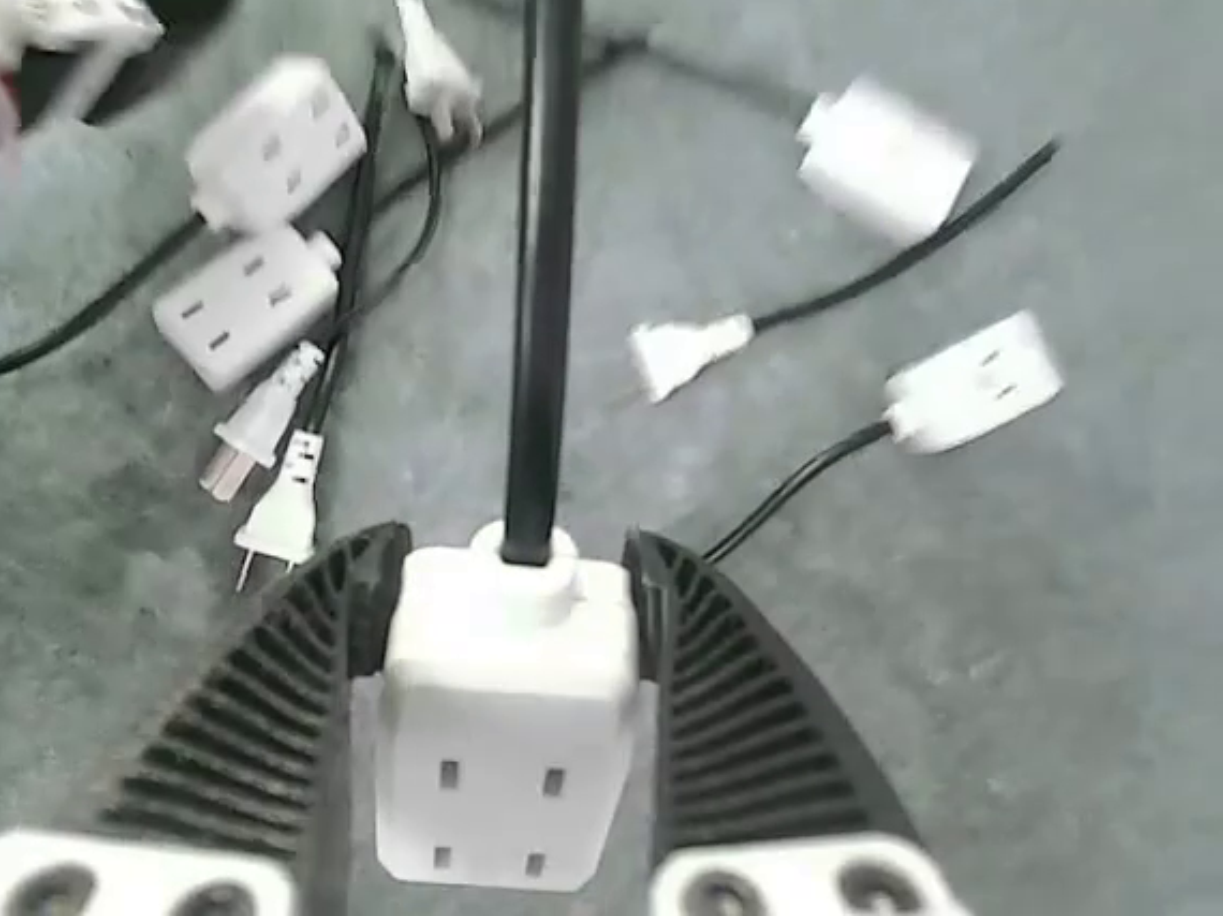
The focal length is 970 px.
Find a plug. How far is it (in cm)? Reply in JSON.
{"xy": [687, 352], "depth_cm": 32.6}
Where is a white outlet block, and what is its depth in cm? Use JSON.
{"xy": [503, 713], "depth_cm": 11.2}
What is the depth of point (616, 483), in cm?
31.9
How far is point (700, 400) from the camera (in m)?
0.33
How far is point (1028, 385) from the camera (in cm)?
32.4
